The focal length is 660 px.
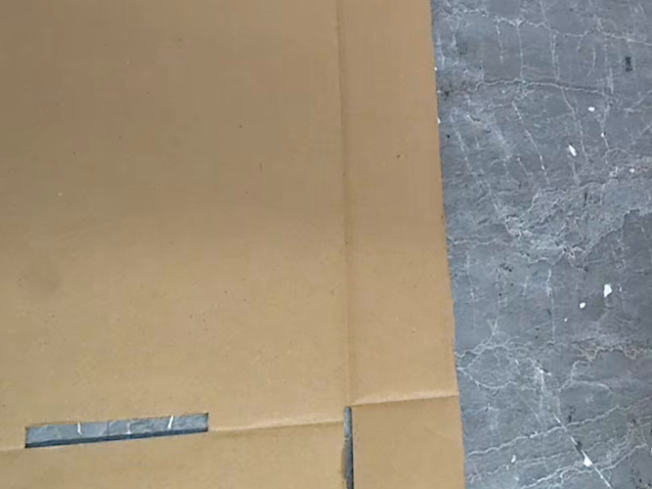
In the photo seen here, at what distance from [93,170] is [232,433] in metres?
0.11

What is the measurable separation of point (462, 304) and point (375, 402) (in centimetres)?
5.7

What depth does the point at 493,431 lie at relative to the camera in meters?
0.28

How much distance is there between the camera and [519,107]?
31.7 centimetres

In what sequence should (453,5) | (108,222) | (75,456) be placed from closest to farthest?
(75,456), (108,222), (453,5)

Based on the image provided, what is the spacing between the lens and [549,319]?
0.29 m

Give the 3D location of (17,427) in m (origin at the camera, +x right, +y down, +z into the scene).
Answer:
(-0.100, 0.059, 0.259)

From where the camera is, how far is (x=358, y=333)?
0.917ft

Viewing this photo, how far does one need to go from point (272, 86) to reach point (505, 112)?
0.11 m

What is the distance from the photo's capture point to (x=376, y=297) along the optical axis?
0.28 metres

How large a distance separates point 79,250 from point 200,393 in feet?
0.22

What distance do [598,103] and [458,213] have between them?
0.10 metres

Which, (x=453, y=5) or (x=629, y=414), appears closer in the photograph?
(x=629, y=414)

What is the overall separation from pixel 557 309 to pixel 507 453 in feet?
0.22

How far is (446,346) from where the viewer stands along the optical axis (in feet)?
0.91

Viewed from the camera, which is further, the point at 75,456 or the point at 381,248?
the point at 381,248

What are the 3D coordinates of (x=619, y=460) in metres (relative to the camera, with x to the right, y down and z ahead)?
(0.137, 0.095, 0.282)

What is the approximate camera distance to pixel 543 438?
0.28m

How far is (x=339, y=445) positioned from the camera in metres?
0.27

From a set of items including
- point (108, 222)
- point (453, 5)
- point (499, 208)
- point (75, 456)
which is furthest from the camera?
point (453, 5)

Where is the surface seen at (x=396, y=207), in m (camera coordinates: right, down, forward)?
(0.033, -0.015, 0.294)

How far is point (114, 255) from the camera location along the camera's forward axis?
0.28m

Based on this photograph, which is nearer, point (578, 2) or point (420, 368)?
point (420, 368)
